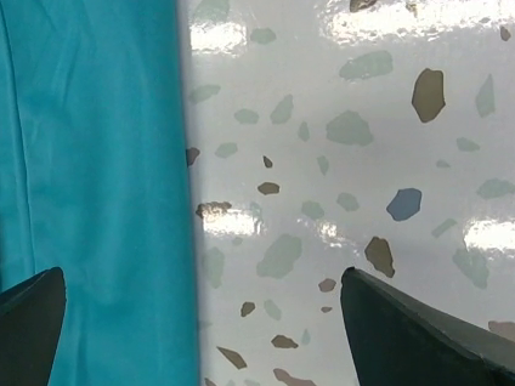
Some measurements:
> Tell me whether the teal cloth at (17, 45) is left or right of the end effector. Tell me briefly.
For the teal cloth at (17, 45), it's left.
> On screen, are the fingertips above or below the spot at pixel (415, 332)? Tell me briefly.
The fingertips appear above the spot at pixel (415, 332) in the picture.
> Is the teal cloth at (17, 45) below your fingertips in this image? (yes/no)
No.
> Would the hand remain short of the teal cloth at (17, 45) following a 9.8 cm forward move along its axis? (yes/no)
yes
